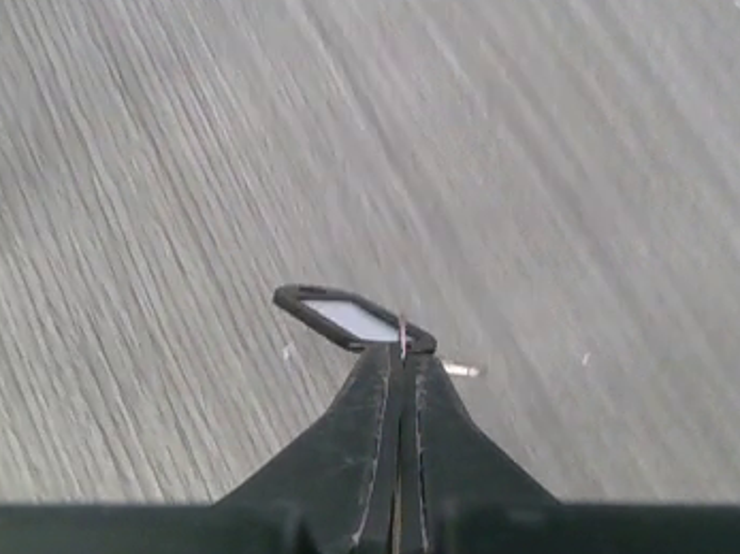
| pixel <491, 28> depth estimate | 0.275 m |
| pixel <37, 354> depth estimate | 0.234 m |
| pixel <412, 337> distance from viewpoint | 0.234 m |
| pixel <574, 169> observed depth | 0.259 m |
| pixel <216, 62> distance to camera | 0.267 m |
| pixel <451, 69> camera distance | 0.269 m |
